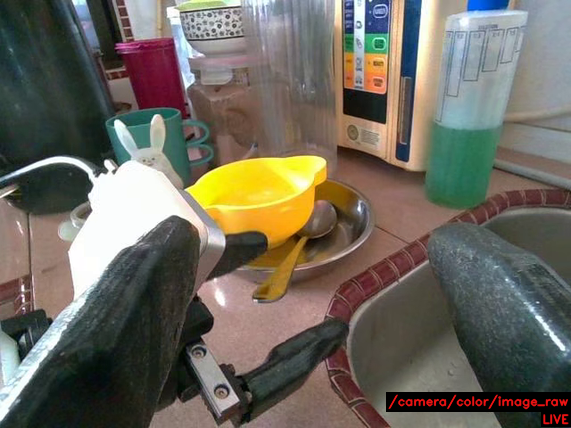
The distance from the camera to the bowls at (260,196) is 34.2 cm.
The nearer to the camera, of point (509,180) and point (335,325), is point (335,325).
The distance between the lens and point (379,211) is 36.3 cm.
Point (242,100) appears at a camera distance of 40.5 cm.
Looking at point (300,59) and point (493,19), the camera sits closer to point (493,19).
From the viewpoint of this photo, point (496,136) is 32.0 cm away.
